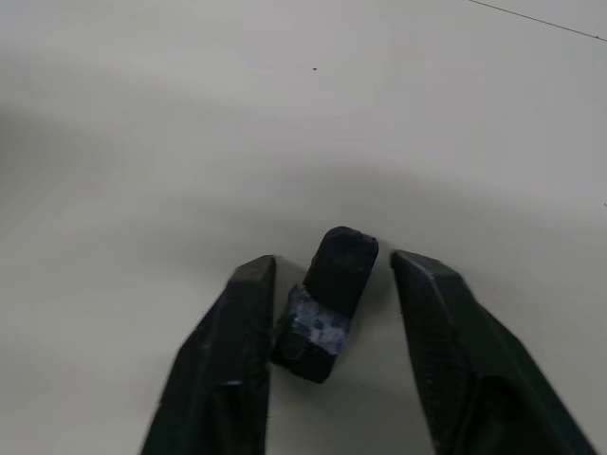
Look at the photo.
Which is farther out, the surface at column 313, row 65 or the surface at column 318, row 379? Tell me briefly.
The surface at column 313, row 65, I'd say.
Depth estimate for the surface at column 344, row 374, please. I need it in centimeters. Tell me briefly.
10.1 cm.
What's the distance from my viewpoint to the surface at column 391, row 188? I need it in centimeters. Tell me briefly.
Maybe 12.1 cm.
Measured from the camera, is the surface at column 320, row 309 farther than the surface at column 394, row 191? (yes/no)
no
